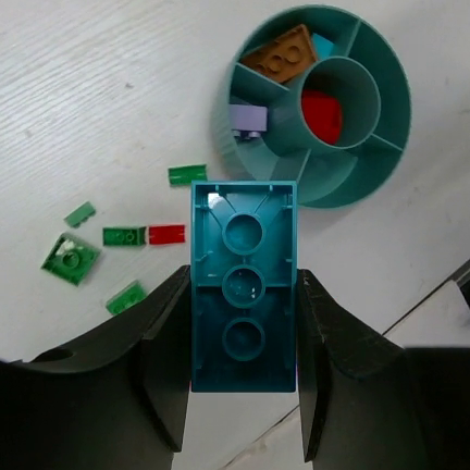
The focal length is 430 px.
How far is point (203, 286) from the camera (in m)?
0.129
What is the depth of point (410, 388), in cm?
3.8
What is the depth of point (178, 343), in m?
0.107
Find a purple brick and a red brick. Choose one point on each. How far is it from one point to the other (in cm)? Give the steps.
Purple brick: at (249, 118), depth: about 33.3 cm
Red brick: at (323, 115), depth: about 32.6 cm
Offset in the image plane: about 5.7 cm
Depth offset = 33.3 - 32.6 = 0.7 cm
Distance = sqrt(offset in the image plane^2 + depth offset^2) = sqrt(5.7^2 + 0.7^2) = 5.7 cm
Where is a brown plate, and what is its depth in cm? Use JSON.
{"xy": [283, 54], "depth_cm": 33.7}
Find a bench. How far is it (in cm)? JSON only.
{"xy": [53, 63], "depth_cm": 34.5}
